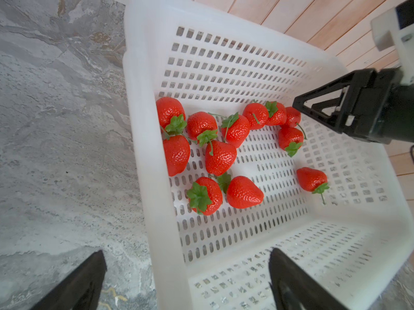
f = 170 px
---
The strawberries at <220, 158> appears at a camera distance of 20.7 centimetres.
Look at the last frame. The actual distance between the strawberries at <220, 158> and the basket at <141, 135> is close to 12.1 centimetres.
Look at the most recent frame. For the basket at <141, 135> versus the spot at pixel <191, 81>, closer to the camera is the basket at <141, 135>.
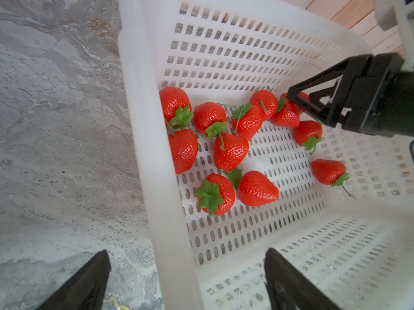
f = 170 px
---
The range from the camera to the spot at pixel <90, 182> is 14.9 centimetres.
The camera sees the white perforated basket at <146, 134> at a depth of 8.2 centimetres.
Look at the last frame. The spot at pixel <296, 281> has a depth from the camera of 7.3 centimetres.
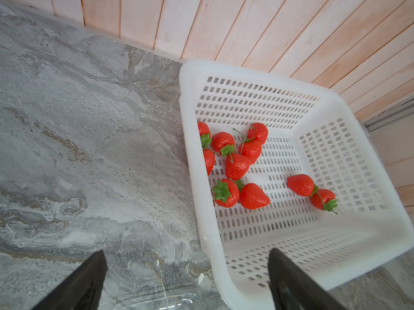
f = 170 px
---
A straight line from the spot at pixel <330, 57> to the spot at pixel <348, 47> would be 3.4 centimetres long.
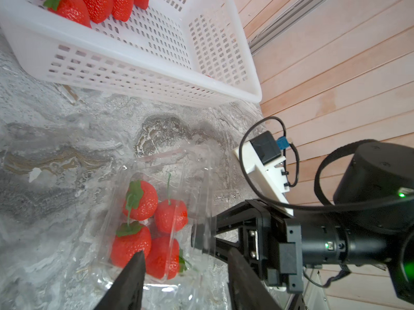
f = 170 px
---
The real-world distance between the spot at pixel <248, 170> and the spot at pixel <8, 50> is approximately 25.7 centimetres.
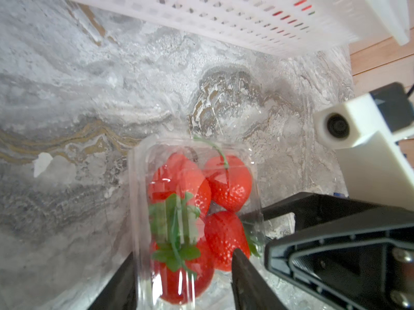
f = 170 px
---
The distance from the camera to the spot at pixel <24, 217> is 7.7 centimetres.
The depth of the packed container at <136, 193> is 11.2 centimetres.
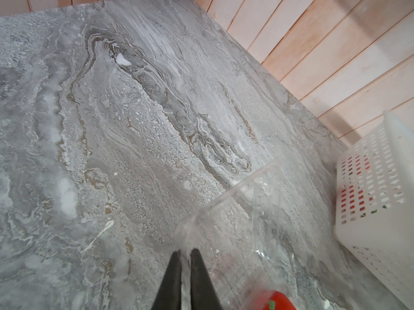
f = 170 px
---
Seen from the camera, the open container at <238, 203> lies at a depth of 22.0 centimetres.
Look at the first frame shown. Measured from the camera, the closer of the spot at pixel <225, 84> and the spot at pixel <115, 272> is the spot at pixel <115, 272>.
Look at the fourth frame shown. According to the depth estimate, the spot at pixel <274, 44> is 67.4 centimetres from the camera.
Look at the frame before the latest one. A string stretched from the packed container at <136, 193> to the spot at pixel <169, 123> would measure 5.5 centimetres.
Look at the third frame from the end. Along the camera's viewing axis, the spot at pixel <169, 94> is 23.4 centimetres out.
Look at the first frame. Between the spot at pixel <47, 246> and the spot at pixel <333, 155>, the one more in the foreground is the spot at pixel <47, 246>.
